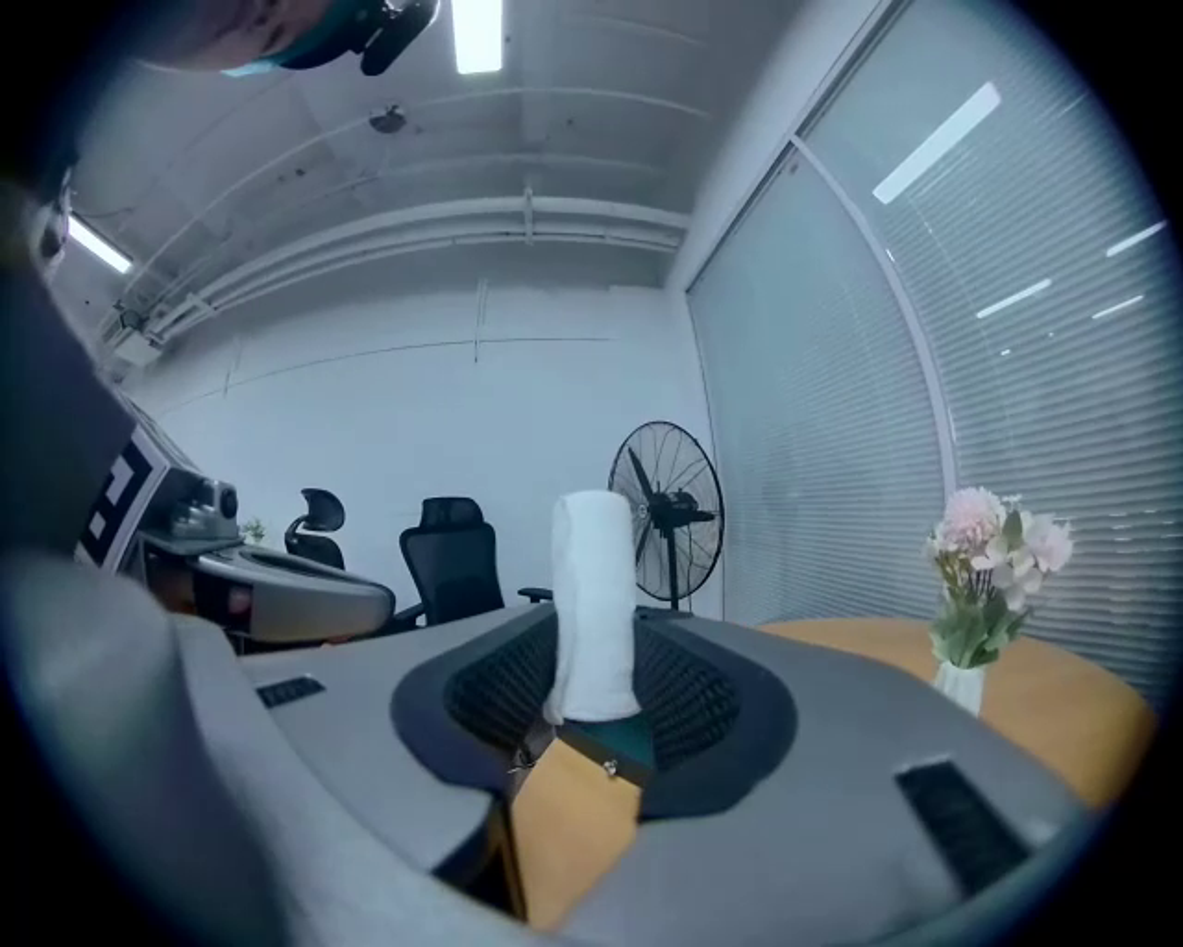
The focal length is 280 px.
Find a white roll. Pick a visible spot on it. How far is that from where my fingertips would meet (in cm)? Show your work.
Where the fingertips would meet: at (572, 598), depth ≈ 10.7 cm
White roll: at (596, 602), depth ≈ 10.0 cm
Ahead = object depth - fingertip depth = 10.0 - 10.7 = -0.7 cm
Right of the fingertips ≈ 1.0 cm
Down from the fingertips ≈ -0.2 cm
Distance = √(ahead² + right² + down²) = √((-0.7)² + 1.0² + (-0.2)²) = 1.2 cm
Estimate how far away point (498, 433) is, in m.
1.648
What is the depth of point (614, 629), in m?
0.097
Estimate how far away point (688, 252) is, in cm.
152.0
